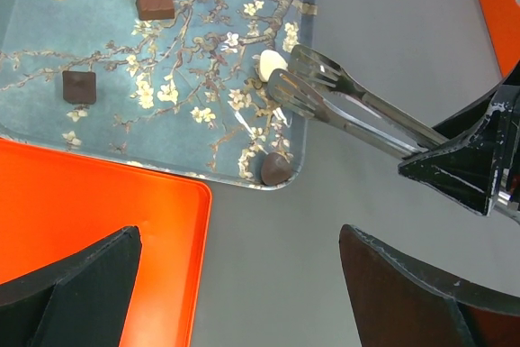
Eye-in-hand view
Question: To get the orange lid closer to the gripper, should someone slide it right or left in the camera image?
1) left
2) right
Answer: 2

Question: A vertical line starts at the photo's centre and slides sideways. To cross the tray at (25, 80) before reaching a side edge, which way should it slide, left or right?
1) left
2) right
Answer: 1

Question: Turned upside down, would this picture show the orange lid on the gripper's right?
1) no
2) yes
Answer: 2

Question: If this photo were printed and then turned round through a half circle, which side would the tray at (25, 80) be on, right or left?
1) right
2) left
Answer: 1

